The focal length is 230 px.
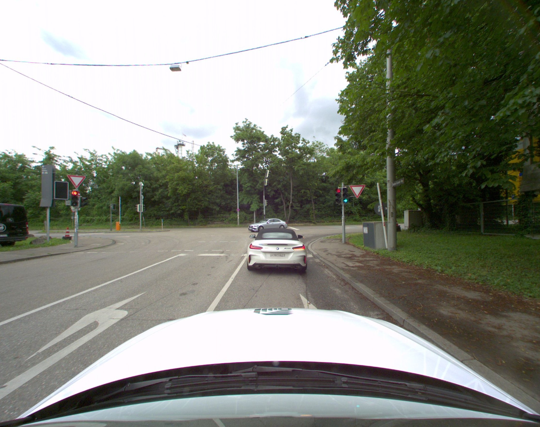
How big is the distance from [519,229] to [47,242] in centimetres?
2568

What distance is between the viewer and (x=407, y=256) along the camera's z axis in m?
8.02

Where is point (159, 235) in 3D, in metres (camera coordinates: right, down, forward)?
(-10.90, 2.16, 22.72)

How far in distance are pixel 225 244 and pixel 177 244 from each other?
303 centimetres

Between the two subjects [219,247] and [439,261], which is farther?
[219,247]

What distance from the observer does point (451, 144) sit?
16.4 ft

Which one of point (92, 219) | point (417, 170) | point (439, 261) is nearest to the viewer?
point (439, 261)

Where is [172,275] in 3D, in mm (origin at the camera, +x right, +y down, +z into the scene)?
(-2774, 1741, 6509)

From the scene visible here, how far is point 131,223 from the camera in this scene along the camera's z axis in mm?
38989

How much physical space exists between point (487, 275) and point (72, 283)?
9804 mm

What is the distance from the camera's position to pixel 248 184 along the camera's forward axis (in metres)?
38.5

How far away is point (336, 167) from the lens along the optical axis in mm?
15827

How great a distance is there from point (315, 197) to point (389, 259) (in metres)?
30.7

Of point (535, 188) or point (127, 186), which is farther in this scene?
point (127, 186)

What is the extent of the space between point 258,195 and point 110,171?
28.0m

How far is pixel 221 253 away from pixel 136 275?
4.52 metres

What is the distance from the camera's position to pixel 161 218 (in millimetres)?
39932

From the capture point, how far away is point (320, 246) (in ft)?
41.1

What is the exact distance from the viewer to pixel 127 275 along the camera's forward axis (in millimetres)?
6428

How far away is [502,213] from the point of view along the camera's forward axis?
17.7 metres

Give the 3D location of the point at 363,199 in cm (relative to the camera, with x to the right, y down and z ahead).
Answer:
(1592, -235, 3995)

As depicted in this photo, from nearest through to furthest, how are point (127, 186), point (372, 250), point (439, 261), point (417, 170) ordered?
point (439, 261) → point (372, 250) → point (417, 170) → point (127, 186)
